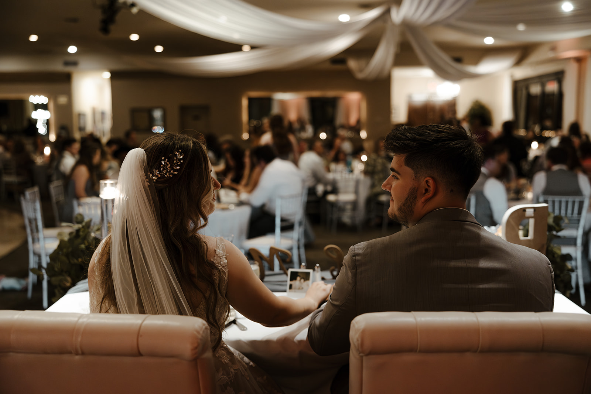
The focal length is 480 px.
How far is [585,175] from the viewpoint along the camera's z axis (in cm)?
445

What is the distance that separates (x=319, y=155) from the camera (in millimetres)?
8578

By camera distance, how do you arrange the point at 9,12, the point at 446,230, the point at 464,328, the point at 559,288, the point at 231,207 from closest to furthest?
the point at 464,328 → the point at 446,230 → the point at 559,288 → the point at 231,207 → the point at 9,12

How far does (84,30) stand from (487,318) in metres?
9.28

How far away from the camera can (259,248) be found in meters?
4.13

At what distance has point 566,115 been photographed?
972 centimetres

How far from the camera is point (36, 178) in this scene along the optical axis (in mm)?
9750

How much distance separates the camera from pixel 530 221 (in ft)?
6.22

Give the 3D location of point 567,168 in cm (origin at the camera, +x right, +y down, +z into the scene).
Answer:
(244, -26, 431)

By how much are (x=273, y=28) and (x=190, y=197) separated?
13.2 ft

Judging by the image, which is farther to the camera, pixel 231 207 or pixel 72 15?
pixel 72 15

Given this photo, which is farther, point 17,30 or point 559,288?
point 17,30

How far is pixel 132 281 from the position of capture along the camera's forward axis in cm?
136

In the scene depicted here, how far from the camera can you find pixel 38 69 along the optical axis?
42.8ft

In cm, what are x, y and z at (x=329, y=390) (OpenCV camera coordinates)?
(11, 66, 164)

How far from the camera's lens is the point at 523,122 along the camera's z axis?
1185 centimetres

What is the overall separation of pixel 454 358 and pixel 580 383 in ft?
0.98

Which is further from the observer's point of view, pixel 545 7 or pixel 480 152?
pixel 545 7

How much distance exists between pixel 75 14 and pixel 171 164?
743 centimetres

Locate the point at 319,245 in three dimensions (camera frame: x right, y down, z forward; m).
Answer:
(0.30, 0.59, 5.89)

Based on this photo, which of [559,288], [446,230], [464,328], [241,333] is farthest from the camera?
[559,288]

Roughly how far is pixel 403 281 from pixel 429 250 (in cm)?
10

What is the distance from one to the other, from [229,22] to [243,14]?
272 millimetres
